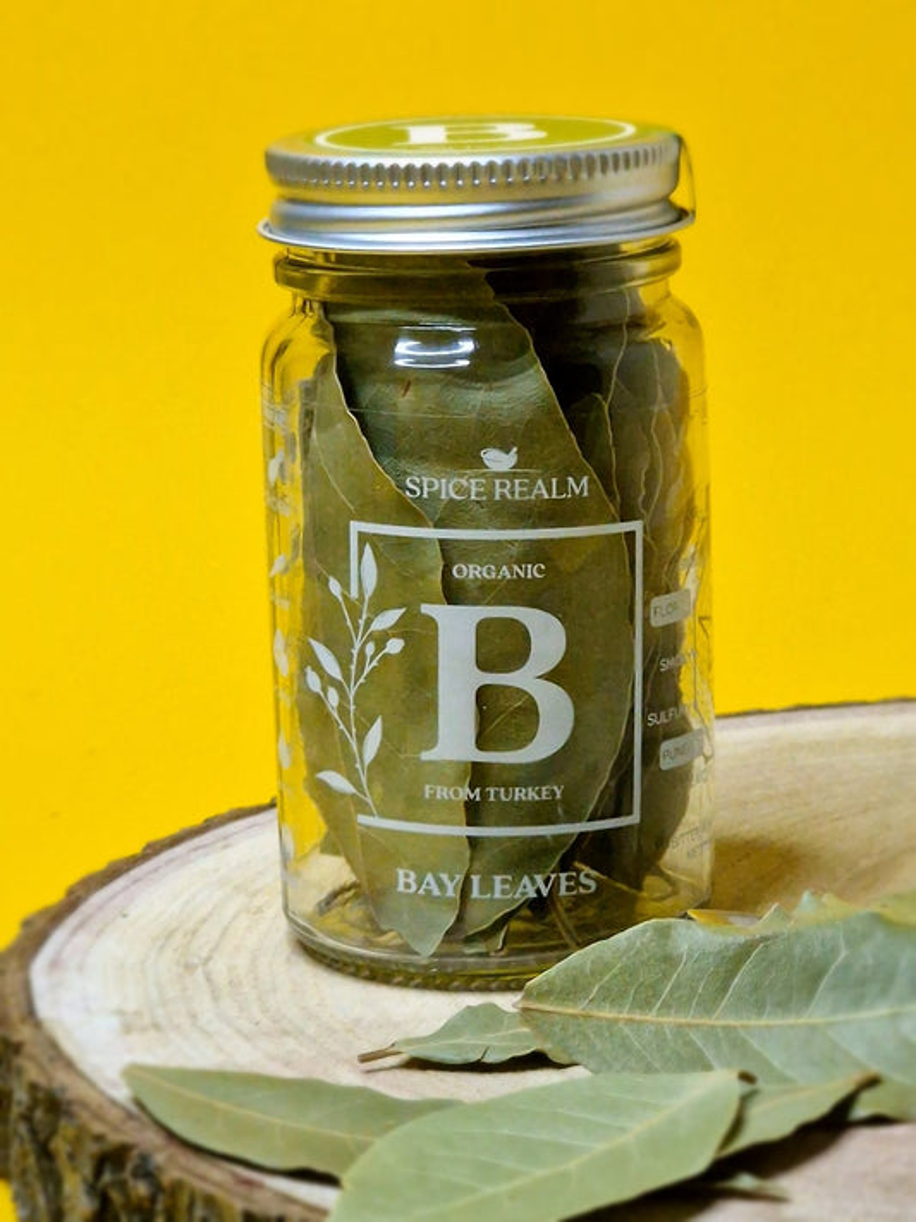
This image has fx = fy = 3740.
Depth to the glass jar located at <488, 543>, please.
~426 mm
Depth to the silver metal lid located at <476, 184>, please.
~418 mm
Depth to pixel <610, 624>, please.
~433 mm
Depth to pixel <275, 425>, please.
~450 mm
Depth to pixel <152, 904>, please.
~463 mm
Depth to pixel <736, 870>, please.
~483 mm
